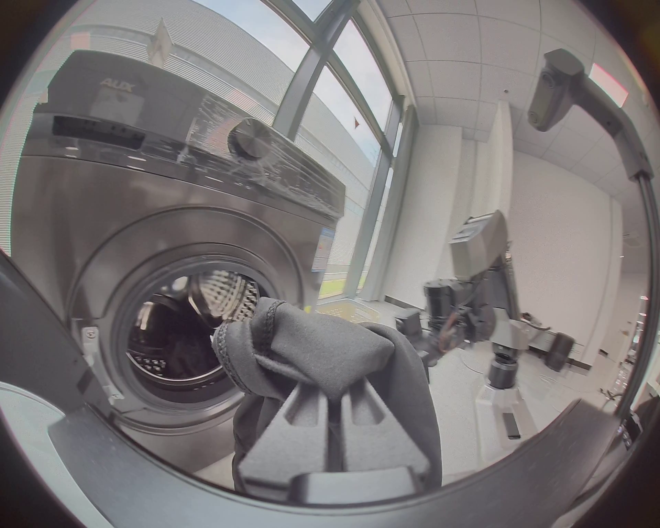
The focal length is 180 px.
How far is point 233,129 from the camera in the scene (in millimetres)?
180

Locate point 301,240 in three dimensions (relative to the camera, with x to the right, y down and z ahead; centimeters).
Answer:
(-5.8, -5.1, 37.0)

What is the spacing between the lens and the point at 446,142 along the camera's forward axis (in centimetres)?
203.8

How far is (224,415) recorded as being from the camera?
0.982 feet

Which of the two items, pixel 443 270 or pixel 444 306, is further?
pixel 443 270

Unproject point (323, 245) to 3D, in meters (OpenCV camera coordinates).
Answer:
(-0.015, -0.047, 0.438)

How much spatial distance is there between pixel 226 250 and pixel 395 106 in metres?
2.673

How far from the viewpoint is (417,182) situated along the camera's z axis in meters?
2.229

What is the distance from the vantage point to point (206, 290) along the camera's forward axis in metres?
0.499

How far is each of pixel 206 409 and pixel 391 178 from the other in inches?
98.11

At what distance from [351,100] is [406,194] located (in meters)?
1.460

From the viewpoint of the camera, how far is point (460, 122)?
1.807 metres

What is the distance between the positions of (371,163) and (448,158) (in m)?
1.300

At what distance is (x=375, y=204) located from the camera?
2.016 metres

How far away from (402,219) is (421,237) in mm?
361

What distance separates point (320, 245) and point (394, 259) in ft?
7.011

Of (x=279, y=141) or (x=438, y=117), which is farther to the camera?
(x=438, y=117)

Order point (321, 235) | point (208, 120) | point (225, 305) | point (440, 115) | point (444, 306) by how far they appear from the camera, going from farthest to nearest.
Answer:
point (440, 115), point (225, 305), point (321, 235), point (444, 306), point (208, 120)

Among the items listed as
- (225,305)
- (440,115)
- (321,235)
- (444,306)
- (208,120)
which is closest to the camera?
(208,120)

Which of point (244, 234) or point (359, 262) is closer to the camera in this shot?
point (244, 234)

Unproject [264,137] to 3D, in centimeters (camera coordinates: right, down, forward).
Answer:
(-9.3, -18.2, 21.5)

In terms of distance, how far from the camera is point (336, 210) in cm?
42.7

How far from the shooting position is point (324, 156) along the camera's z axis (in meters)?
1.203
